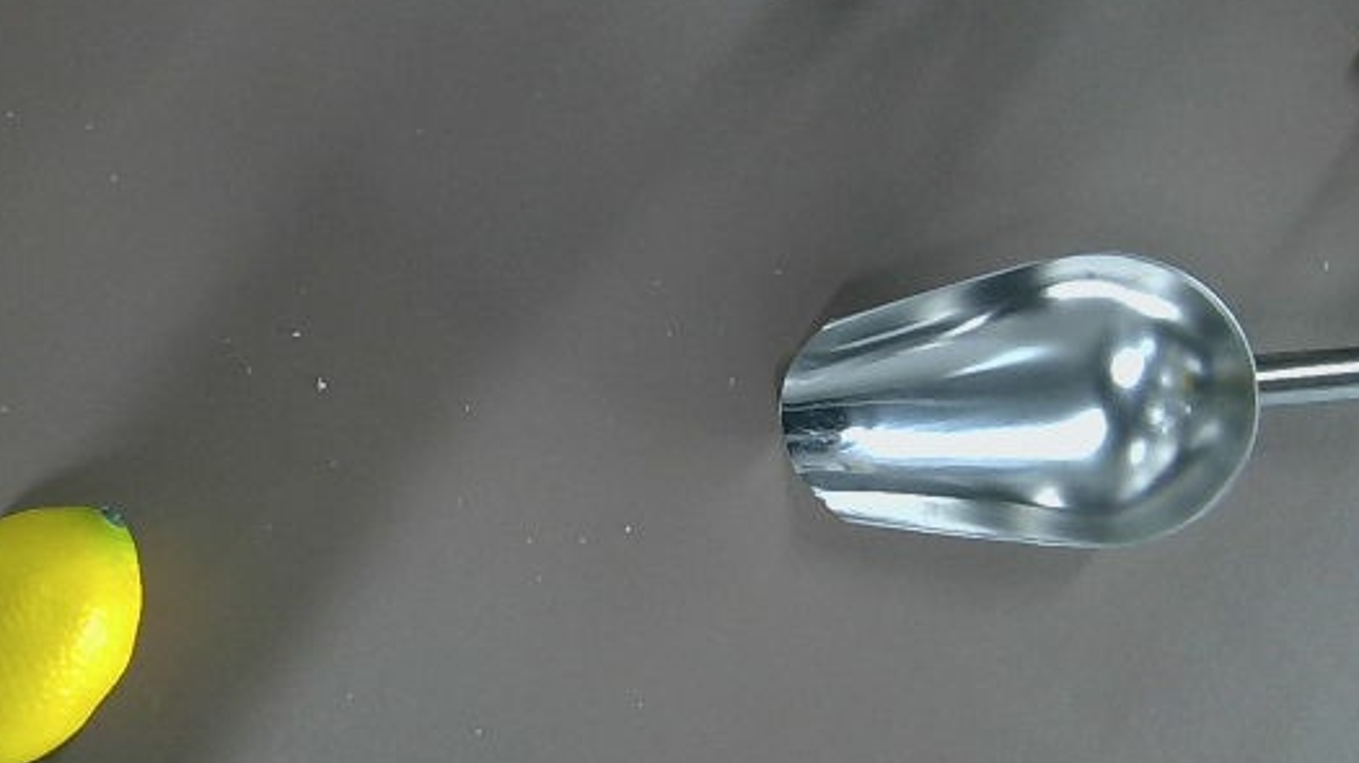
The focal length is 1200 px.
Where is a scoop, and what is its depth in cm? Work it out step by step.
Location: (1065, 402)
Endpoints: (1085, 257), (1085, 547)
Apparent size = 547 - 257 = 290 px
Physical size ≈ 9.8 cm
Distance = focal length * physical size / apparent size = 1200 * 9.8 / 290 = 40.6 cm
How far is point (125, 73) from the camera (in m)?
0.41
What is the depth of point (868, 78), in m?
0.43
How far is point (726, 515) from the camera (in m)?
0.42
